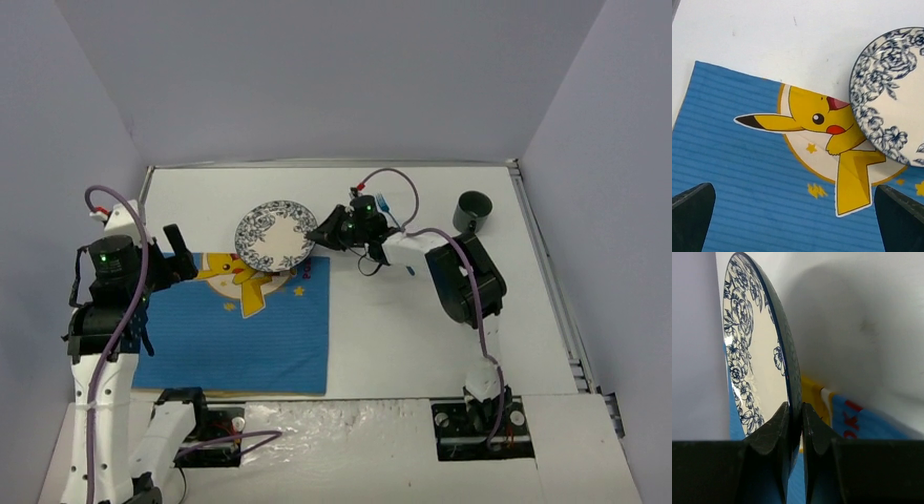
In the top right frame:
Where does the plate @ [922, 94] sit laterally compared with the fingertips? 17.8 cm right
the depth at the plate @ [922, 94]? Roughly 39.8 cm
